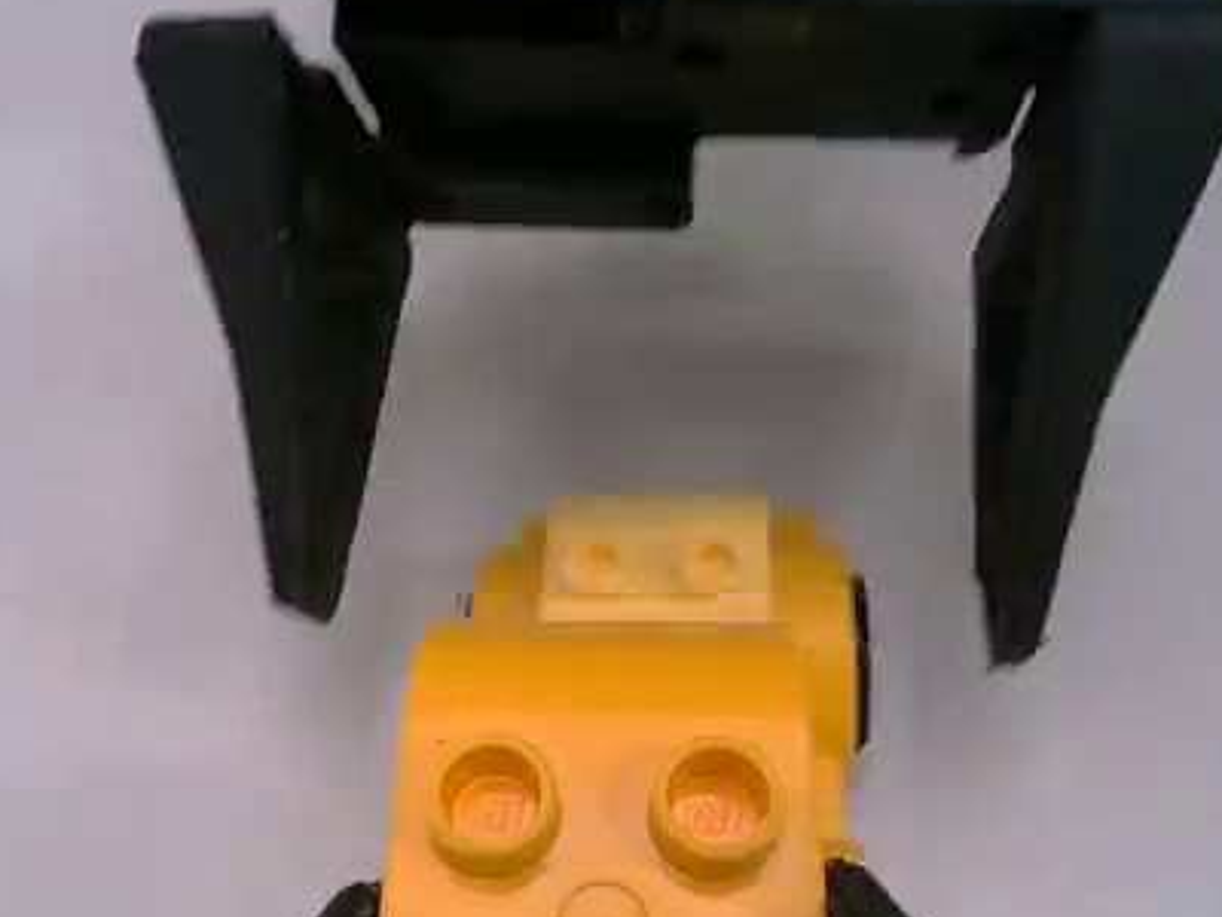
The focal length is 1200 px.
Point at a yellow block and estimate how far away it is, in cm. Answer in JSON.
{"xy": [627, 741], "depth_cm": 9.0}
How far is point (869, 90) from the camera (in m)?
0.163
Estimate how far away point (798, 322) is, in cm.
24.2
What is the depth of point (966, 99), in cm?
16.2
